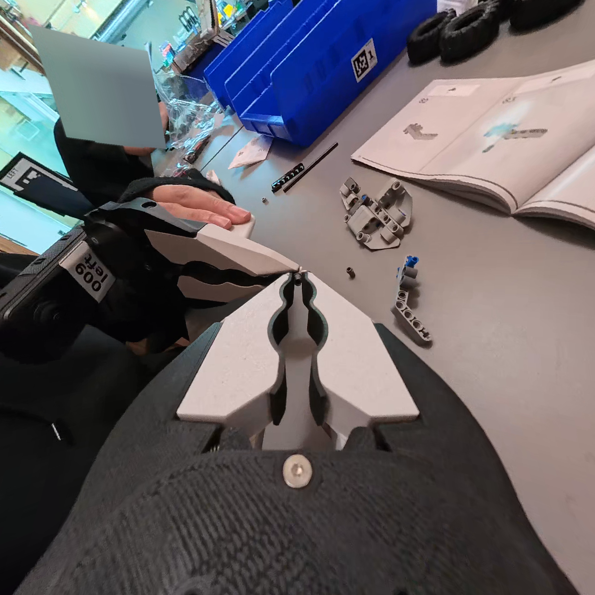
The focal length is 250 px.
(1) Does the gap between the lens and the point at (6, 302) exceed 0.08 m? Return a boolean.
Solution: True
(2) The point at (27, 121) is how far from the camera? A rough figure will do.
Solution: 4.11 m
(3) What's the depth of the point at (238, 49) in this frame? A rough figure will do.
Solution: 0.65 m
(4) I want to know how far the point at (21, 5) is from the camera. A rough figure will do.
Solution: 3.77 m
